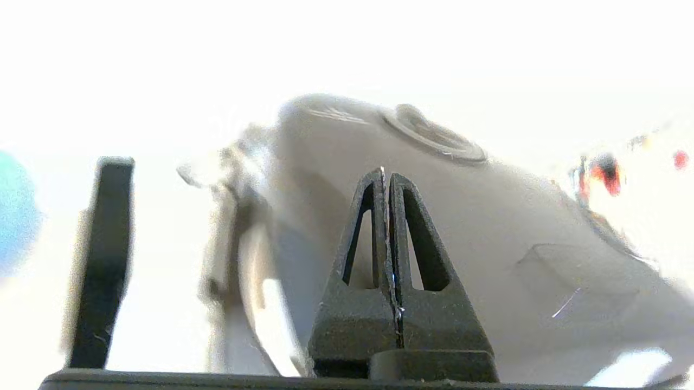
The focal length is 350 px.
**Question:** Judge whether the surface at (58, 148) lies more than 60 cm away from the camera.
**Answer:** No

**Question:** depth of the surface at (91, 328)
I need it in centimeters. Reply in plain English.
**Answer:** From the lens, the surface at (91, 328) is about 33.5 cm away.

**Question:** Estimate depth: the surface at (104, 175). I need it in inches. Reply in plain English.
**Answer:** From where the picture was taken, the surface at (104, 175) is about 16.3 in away.

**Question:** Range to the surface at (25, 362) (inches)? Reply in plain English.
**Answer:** The surface at (25, 362) appears at a camera distance of 12.2 in.

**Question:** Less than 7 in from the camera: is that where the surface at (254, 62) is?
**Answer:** No

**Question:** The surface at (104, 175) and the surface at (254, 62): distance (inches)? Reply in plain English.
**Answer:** The distance from the surface at (104, 175) to the surface at (254, 62) is 8.8 in.

